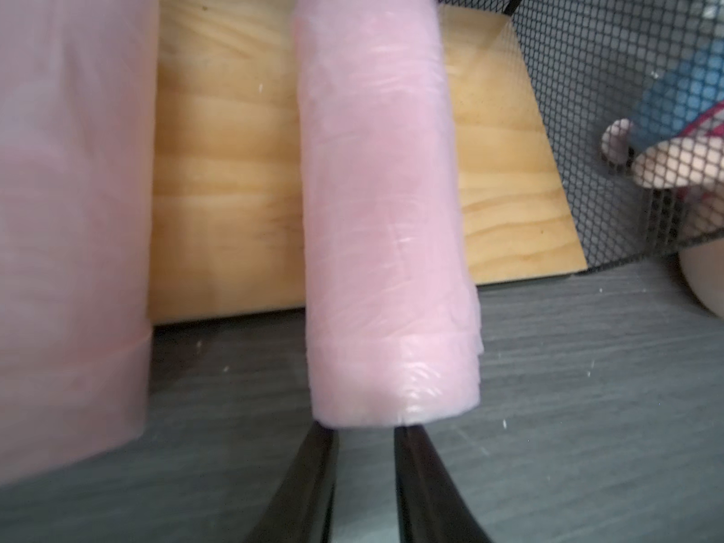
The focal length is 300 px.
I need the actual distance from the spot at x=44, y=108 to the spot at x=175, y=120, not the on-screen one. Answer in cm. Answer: 4.9 cm.
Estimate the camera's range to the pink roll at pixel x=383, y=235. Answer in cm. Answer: 8.0 cm.
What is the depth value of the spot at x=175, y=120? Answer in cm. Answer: 10.9 cm.
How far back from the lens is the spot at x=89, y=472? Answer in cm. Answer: 9.3 cm.
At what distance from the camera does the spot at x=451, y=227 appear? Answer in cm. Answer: 8.9 cm.
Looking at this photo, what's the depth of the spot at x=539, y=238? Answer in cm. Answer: 14.6 cm.
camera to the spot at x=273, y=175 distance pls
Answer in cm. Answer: 11.5 cm.
